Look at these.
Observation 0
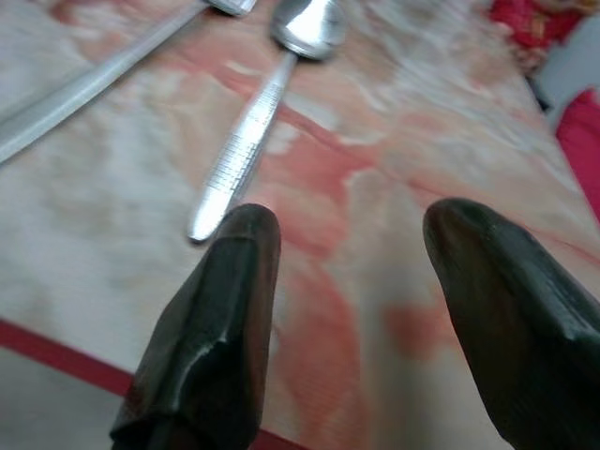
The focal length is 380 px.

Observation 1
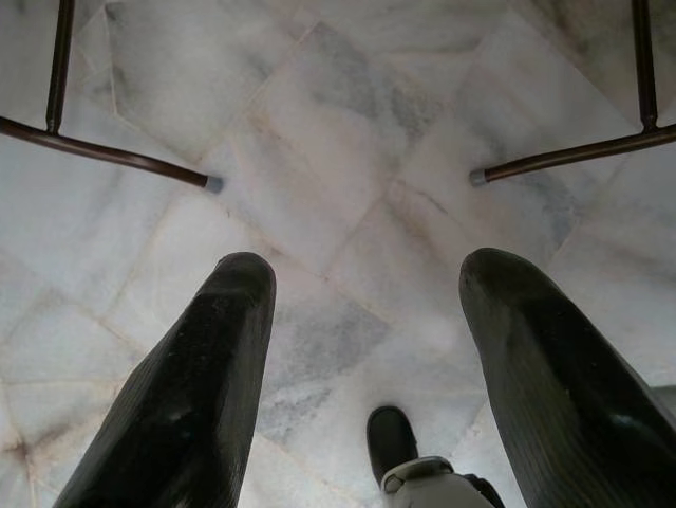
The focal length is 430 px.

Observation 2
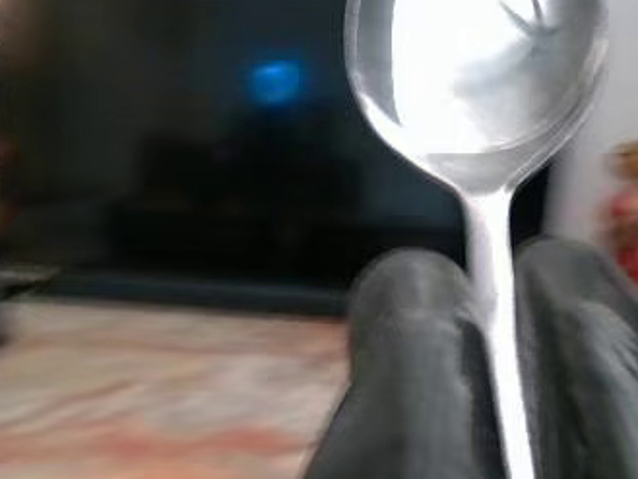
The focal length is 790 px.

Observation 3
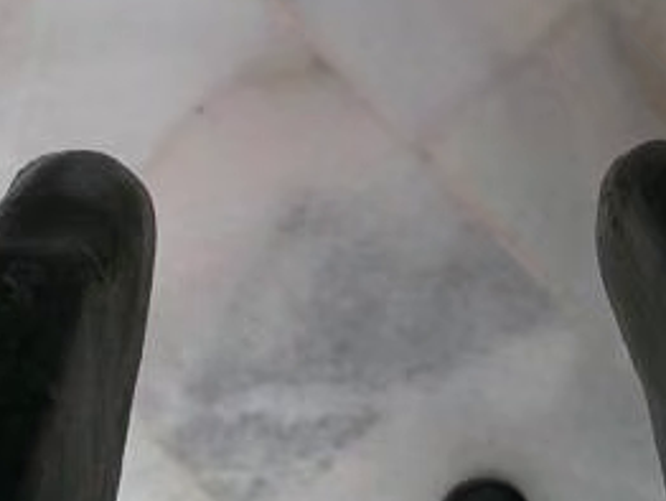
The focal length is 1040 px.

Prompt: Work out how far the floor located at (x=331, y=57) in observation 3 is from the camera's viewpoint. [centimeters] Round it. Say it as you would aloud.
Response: Sixty-nine centimetres

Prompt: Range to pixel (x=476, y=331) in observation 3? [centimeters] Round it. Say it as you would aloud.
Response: Sixty-eight centimetres

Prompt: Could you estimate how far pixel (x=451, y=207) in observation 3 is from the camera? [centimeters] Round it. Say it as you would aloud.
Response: Sixty-eight centimetres

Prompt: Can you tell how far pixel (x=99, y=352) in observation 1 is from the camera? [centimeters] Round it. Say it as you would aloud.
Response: Sixty-eight centimetres

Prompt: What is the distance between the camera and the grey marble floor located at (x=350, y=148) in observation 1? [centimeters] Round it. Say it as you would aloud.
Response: Seventy-two centimetres

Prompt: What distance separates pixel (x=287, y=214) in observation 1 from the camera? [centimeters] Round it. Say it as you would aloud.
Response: Seventy centimetres

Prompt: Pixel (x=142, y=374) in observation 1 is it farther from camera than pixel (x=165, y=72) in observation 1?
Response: No

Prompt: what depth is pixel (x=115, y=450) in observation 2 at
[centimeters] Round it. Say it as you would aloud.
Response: Forty-seven centimetres

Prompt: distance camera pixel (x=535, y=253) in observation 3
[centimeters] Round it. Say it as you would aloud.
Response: Sixty-eight centimetres

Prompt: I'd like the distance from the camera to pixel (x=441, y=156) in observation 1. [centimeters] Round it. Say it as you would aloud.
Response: Seventy-one centimetres

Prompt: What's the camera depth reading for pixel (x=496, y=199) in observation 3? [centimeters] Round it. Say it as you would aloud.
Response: Sixty-eight centimetres

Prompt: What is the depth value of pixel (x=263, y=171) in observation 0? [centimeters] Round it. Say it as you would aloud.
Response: Fourteen centimetres

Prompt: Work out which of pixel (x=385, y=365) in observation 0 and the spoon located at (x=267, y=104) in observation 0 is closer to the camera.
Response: Pixel (x=385, y=365) in observation 0

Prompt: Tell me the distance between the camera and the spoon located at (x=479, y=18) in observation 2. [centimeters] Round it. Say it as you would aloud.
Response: Twelve centimetres

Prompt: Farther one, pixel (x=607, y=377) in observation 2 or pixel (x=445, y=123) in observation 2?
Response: Pixel (x=445, y=123) in observation 2

